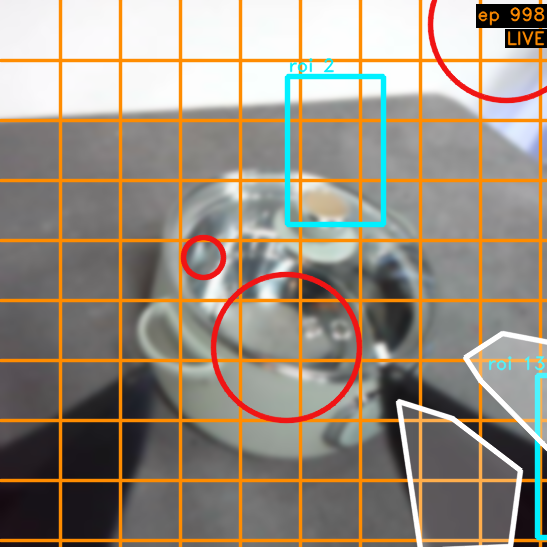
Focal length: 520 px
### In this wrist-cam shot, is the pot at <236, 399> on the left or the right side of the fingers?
left

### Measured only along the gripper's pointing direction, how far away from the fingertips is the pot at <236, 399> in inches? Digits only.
8.1

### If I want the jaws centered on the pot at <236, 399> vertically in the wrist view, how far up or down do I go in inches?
5.8 down

